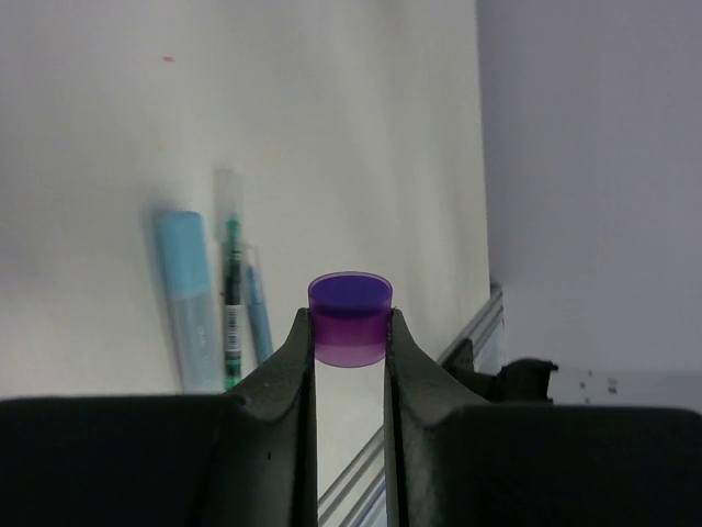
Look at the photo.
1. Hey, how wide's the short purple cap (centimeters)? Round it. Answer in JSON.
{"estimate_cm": 2}
